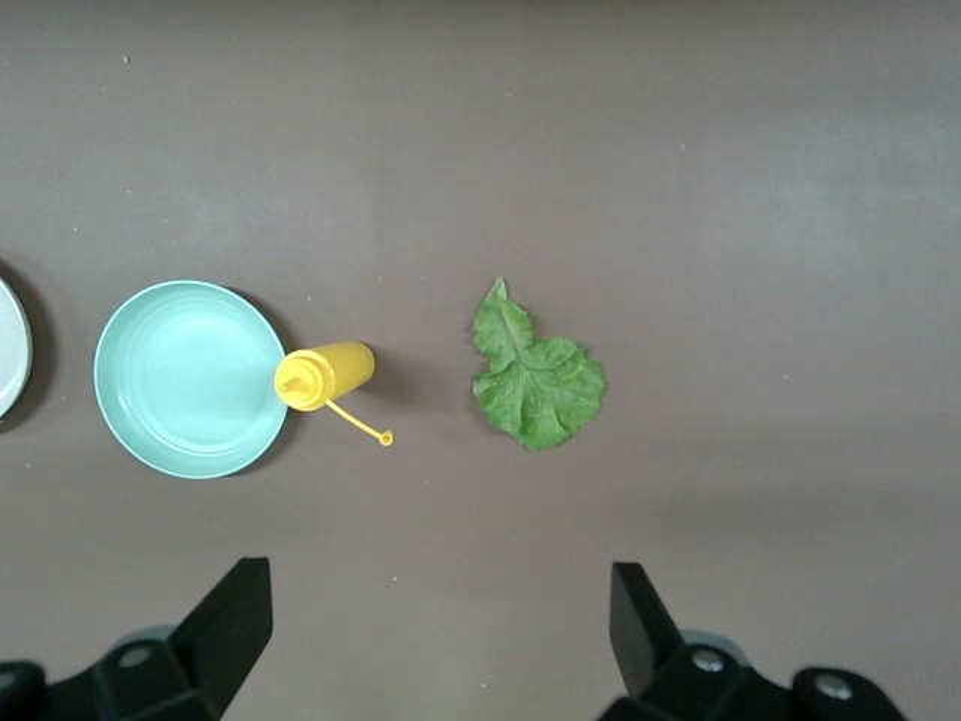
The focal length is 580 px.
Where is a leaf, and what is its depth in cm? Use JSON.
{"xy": [542, 389], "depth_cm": 57.3}
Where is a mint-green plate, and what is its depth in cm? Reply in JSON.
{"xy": [188, 353], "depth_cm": 58.7}
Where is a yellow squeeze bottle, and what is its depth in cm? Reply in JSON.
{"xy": [311, 376], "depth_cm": 43.5}
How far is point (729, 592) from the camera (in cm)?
59.4
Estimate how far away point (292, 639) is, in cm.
62.3
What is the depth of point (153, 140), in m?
0.571
